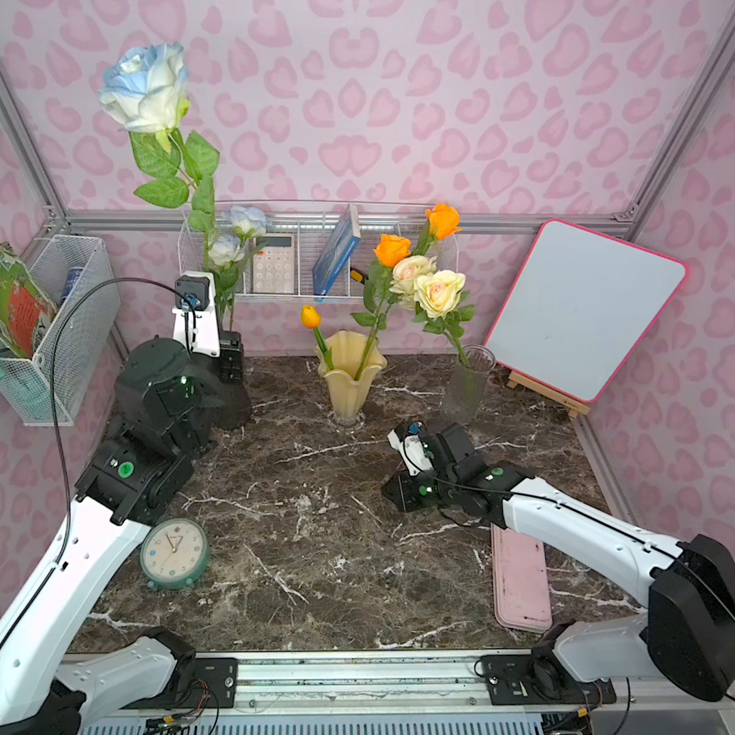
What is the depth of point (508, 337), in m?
1.066
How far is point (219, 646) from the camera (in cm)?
78.8
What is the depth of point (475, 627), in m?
0.807
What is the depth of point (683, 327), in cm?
87.5
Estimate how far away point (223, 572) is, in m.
0.871
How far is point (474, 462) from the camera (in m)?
0.663
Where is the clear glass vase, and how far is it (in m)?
(474, 361), 1.002 m
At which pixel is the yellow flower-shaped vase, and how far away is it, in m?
(346, 391), 0.940 m
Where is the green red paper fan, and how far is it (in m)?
(19, 308), 0.769 m
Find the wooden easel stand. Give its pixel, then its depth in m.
(574, 408), 1.075 m
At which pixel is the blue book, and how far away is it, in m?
(334, 259), 0.913 m
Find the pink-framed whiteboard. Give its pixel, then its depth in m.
(572, 314), 0.926 m
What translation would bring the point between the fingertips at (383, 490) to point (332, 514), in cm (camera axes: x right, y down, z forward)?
-9.2, 7.0, 9.7
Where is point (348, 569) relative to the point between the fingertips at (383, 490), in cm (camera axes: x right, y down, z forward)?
-6.3, 15.6, 2.5
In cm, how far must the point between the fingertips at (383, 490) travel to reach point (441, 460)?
19.9
